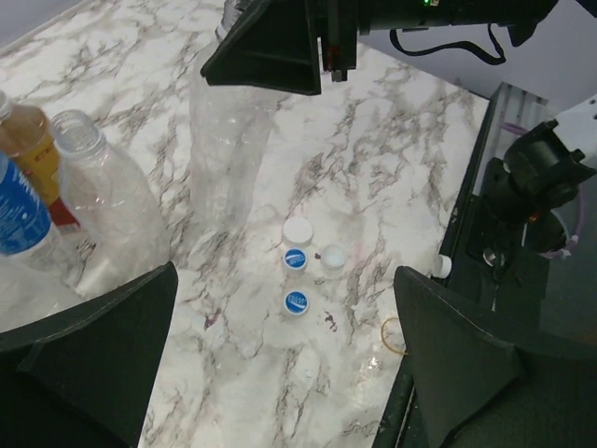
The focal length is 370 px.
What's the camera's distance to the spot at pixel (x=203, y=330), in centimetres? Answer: 39.5 centimetres
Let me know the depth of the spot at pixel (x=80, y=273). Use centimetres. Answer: 40.6 centimetres
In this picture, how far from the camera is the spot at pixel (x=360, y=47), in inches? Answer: 27.3 inches
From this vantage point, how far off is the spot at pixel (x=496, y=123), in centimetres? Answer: 64.1 centimetres
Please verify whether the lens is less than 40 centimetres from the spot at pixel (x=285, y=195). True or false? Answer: false
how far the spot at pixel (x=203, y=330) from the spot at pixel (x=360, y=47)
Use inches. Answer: 23.1 inches
